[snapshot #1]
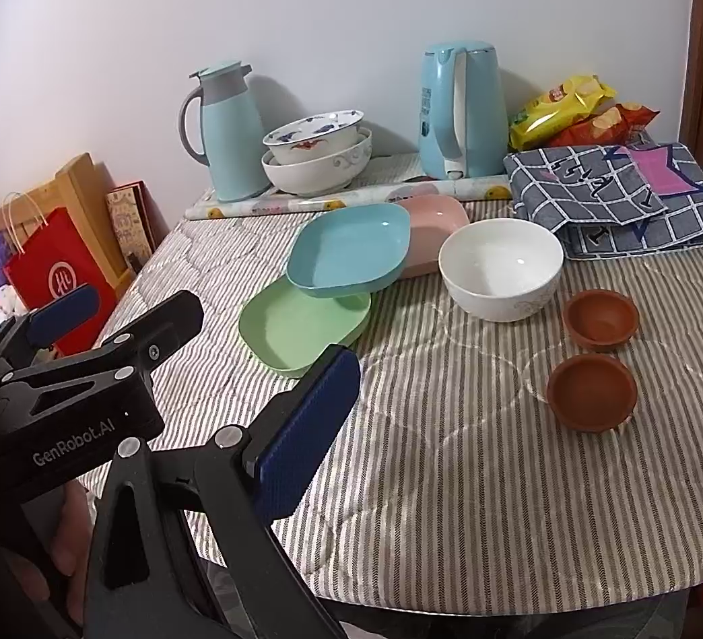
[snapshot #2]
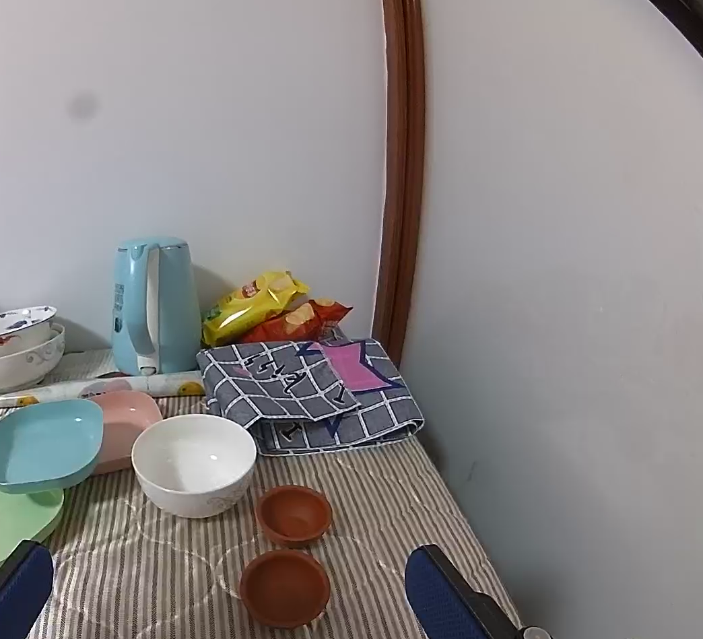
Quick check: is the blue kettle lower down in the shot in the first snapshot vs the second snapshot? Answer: no
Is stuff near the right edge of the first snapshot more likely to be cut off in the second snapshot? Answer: no
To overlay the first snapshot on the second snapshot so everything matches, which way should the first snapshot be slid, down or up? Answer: down
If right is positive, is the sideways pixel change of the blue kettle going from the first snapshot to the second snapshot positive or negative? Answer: negative
